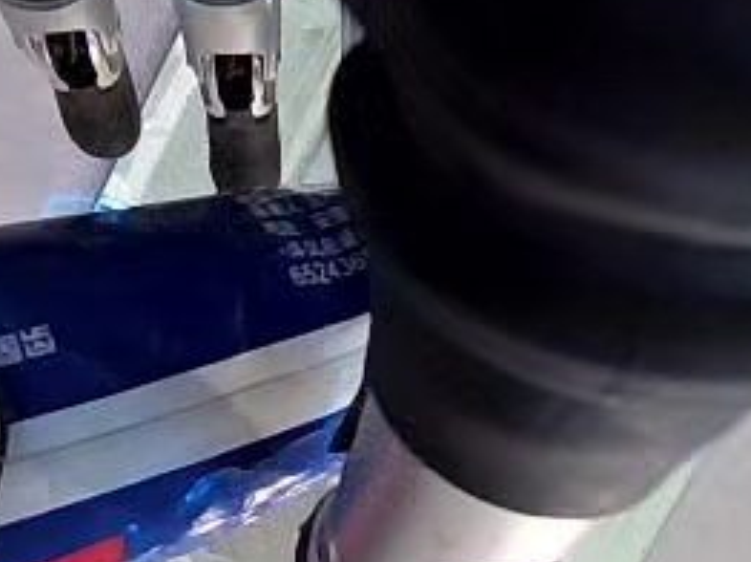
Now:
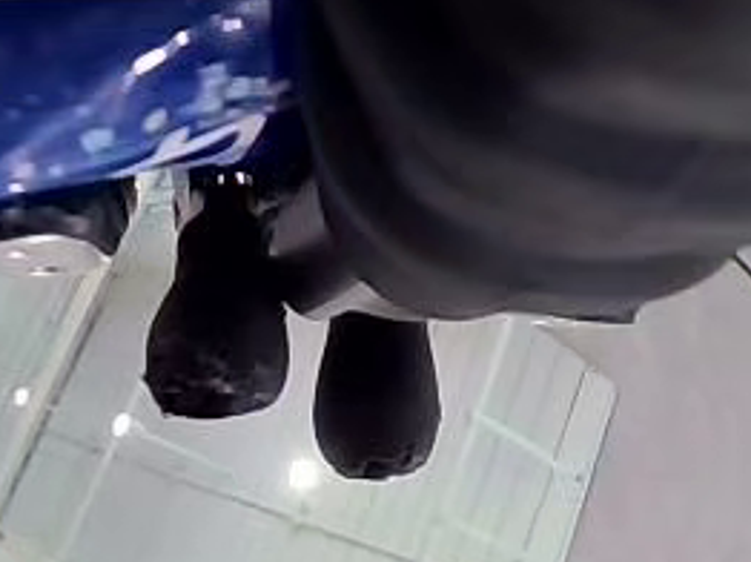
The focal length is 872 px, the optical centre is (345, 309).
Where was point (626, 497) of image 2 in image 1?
out of view
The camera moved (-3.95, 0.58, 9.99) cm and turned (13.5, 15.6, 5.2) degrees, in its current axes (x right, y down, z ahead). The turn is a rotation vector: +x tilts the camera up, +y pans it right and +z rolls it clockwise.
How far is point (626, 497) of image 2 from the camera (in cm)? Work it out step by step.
Match in image 1: out of view, so can't triangulate
Depth ≈ 83.3 cm
